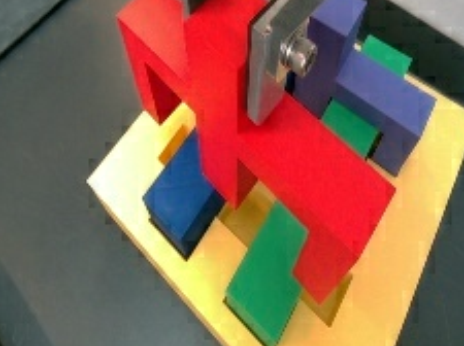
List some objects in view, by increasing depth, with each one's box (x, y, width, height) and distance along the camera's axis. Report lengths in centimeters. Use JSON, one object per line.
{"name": "blue block", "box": [142, 132, 83, 128], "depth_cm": 22.0}
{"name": "purple block", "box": [334, 51, 101, 124], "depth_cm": 22.5}
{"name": "green block", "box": [322, 99, 55, 58], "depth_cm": 23.2}
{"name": "green block", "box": [361, 35, 51, 41], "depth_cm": 25.9}

